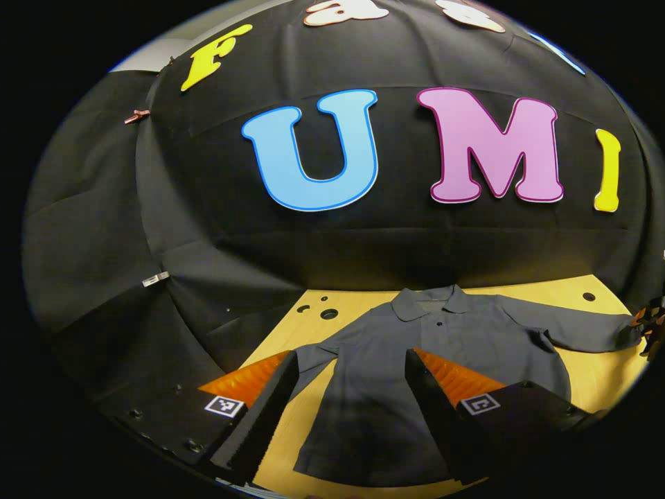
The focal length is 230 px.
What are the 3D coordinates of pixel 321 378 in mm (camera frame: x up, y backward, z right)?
(-302, -386, -30)

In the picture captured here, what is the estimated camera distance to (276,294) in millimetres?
788

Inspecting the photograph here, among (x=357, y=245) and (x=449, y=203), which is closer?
(x=449, y=203)

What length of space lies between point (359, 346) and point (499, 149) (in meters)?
0.58

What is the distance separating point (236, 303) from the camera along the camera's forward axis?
2.473 feet

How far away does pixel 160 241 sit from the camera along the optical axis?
0.61m

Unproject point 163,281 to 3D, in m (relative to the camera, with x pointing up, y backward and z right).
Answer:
(-0.122, -0.609, -0.604)

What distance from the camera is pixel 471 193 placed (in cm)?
39.9

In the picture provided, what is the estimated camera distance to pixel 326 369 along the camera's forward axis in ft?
1.35

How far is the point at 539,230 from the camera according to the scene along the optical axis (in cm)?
35.9

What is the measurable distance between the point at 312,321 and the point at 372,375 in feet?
0.94

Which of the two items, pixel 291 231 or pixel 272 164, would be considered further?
pixel 291 231

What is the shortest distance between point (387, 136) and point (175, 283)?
2.688ft

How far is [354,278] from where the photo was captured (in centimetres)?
67.5

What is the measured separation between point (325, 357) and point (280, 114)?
2.152ft

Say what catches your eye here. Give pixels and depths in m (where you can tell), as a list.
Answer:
- grey long-sleeved collared shirt (433,346): 0.390 m
- wooden table (600,380)

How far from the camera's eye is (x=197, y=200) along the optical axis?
0.64 metres

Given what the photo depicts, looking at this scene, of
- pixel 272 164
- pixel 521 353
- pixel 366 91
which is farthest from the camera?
pixel 272 164
